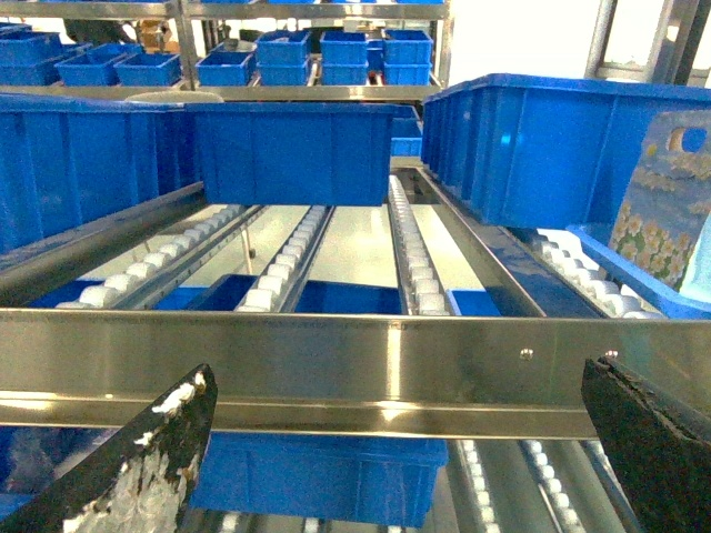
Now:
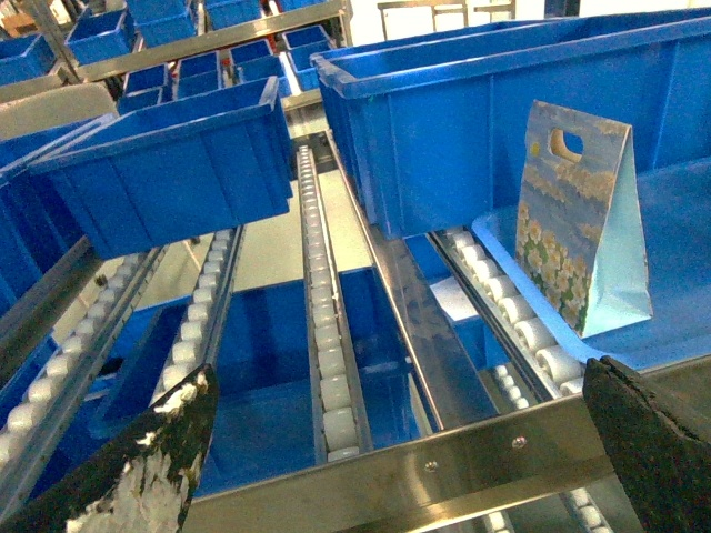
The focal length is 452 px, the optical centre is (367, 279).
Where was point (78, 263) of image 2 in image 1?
[187, 199]
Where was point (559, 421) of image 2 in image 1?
[657, 338]
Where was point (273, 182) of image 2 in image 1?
[377, 176]
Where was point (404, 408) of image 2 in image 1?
hidden
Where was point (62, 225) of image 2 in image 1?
[183, 167]
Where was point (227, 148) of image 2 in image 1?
[349, 134]
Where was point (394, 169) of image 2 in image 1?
[510, 160]
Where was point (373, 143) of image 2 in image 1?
[500, 132]
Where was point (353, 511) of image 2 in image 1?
[451, 372]
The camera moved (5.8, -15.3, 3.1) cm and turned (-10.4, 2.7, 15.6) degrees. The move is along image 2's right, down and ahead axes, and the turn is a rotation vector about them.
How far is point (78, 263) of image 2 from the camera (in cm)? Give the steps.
Match in image 1: (187, 199)
Lens distortion: small
Corrected for the turn = (187, 199) rotated by (10.4, -2.7, -15.6) degrees = (127, 168)
Disparity in y = 168 − 263 = -95 px
Pixels from centre = 168 − 279 = -111 px
Depth = (focal length × move down − pixels from centre × move ahead) ÷ disparity = (452 × (-15.3) − (-111) × 3.1) ÷ (-95) = (-6915.6 − (-344.1)) ÷ (-95) = -6571.5 ÷ (-95) = 69.2 cm
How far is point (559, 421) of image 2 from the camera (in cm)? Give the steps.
Match in image 1: (657, 338)
Lens distortion: small
Corrected for the turn = (657, 338) rotated by (10.4, -2.7, -15.6) degrees = (624, 180)
Disparity in y = 180 − 421 = -241 px
Pixels from centre = 180 − 279 = -99 px
Depth = (focal length × move down − pixels from centre × move ahead) ÷ disparity = (452 × (-15.3) − (-99) × 3.1) ÷ (-241) = (-6915.6 − (-306.9)) ÷ (-241) = -6608.7 ÷ (-241) = 27.4 cm
